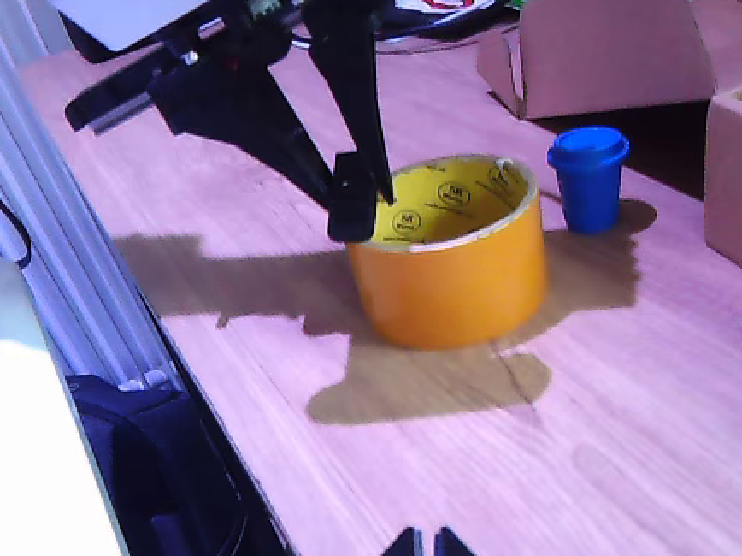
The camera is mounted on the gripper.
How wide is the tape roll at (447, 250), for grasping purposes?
From the image, the width of the tape roll at (447, 250) is estimated at 8.0 cm.
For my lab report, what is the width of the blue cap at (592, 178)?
Edge to edge, the blue cap at (592, 178) spans 2.9 cm.
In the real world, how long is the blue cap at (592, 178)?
The maximum extent of the blue cap at (592, 178) is roughly 4.9 cm.
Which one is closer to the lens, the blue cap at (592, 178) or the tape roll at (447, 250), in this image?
Of the blue cap at (592, 178) and the tape roll at (447, 250), the one in front from the camera's view is the tape roll.
